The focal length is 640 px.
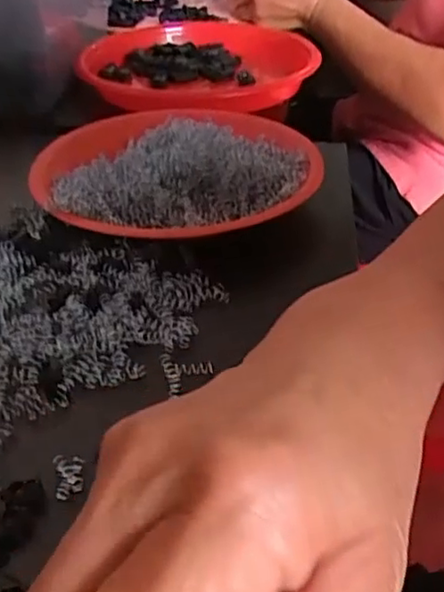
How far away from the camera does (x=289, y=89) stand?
616 mm

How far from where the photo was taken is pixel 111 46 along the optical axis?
72.2 cm

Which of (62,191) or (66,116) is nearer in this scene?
(62,191)

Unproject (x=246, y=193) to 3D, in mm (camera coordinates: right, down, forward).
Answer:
(16, -67, 424)

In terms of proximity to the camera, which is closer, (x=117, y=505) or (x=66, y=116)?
(x=117, y=505)

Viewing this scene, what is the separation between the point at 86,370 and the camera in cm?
31.3

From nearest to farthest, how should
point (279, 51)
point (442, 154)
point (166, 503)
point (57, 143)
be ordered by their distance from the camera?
1. point (166, 503)
2. point (57, 143)
3. point (279, 51)
4. point (442, 154)

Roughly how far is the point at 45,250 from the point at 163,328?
0.109 meters

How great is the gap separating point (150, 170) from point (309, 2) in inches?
20.05

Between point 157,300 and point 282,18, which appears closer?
point 157,300

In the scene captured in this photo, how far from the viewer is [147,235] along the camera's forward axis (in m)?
0.374

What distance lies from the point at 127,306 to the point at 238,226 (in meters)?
0.083

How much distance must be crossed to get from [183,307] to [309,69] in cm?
37.0

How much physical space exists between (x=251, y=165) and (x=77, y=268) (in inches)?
5.36

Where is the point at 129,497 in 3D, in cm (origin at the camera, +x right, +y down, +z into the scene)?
(-2.0, 4.3, 13.4)

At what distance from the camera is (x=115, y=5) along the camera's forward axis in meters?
0.923

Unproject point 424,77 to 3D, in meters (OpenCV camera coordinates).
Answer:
(0.221, -0.236, 0.704)

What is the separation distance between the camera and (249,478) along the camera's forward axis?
0.396ft

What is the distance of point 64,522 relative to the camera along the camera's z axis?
0.826 feet

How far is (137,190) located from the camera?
1.352ft

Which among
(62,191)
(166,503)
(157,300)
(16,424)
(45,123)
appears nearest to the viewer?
(166,503)

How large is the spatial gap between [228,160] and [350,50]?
14.51 inches

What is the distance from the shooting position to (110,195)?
409 millimetres
